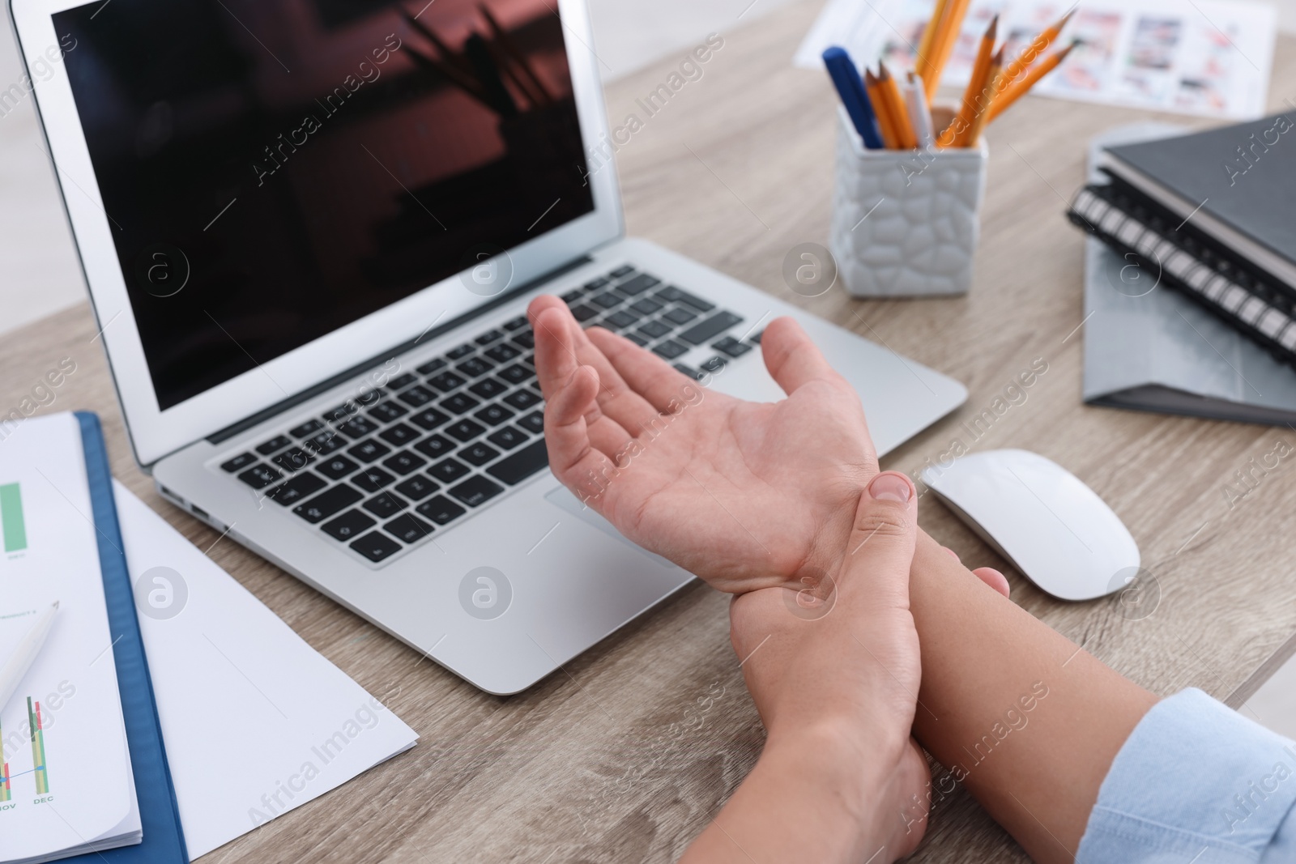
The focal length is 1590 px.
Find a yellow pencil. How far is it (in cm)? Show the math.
Position in the image: (986, 99)
Opposite edges: (971, 145), (1002, 48)
Apparent size = √((1002 - 971)² + (145 - 48)²) = 102 px
Physical size ≈ 5.6 cm
Depth = focal length · physical size / apparent size = 1590 · 5.6 / 102 = 87.3 cm
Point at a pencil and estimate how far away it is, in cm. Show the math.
Position in the image: (972, 87)
Opposite edges: (949, 145), (998, 15)
Apparent size = √((998 - 949)² + (145 - 15)²) = 139 px
Physical size ≈ 7.7 cm
Depth = focal length · physical size / apparent size = 1590 · 7.7 / 139 = 88.1 cm
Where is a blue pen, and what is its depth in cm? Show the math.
Position in the image: (853, 95)
Opposite edges: (833, 47), (878, 149)
Apparent size = √((878 - 833)² + (149 - 47)²) = 111 px
Physical size ≈ 6.2 cm
Depth = focal length · physical size / apparent size = 1590 · 6.2 / 111 = 88.8 cm
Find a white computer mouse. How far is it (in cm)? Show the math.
Position in the image: (1040, 520)
Opposite edges: (933, 466), (1131, 576)
Apparent size = √((1131 - 933)² + (576 - 466)²) = 227 px
Physical size ≈ 10.7 cm
Depth = focal length · physical size / apparent size = 1590 · 10.7 / 227 = 74.9 cm
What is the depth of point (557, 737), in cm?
68.8
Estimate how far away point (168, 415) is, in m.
0.796
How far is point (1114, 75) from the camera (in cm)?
115.7
